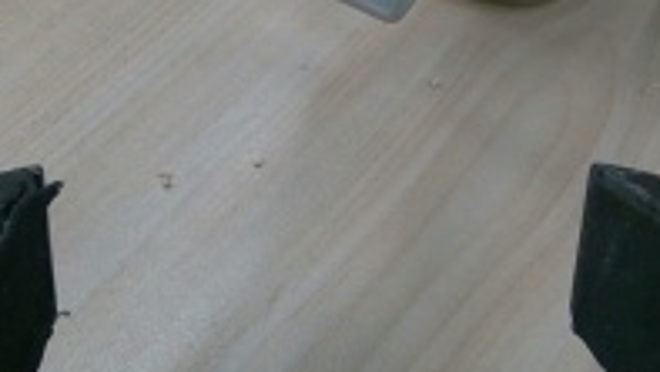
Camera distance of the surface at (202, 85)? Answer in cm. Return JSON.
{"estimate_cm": 16.9}

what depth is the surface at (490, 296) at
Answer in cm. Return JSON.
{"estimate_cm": 14.8}

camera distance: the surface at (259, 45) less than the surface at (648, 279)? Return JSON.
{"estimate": false}

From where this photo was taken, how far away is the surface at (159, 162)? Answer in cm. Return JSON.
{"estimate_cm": 15.7}

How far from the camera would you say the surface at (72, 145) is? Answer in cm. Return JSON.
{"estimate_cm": 15.8}

